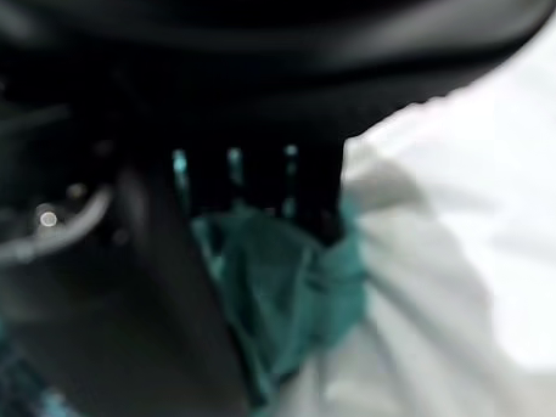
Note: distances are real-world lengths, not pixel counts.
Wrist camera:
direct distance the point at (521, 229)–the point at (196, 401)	5.1 inches
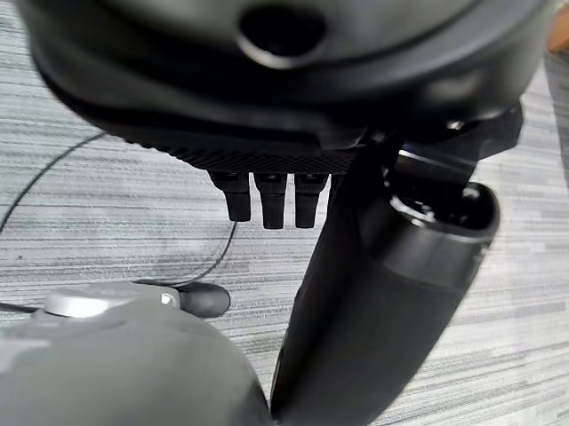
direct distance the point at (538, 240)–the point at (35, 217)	54.6 inches
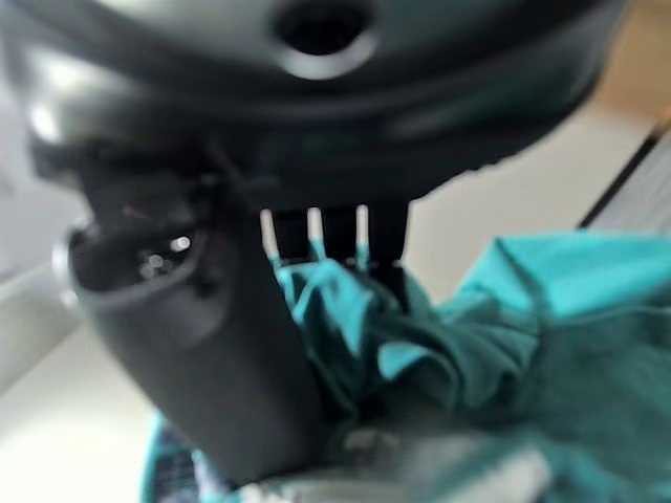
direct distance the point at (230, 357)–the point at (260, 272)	0.7 inches
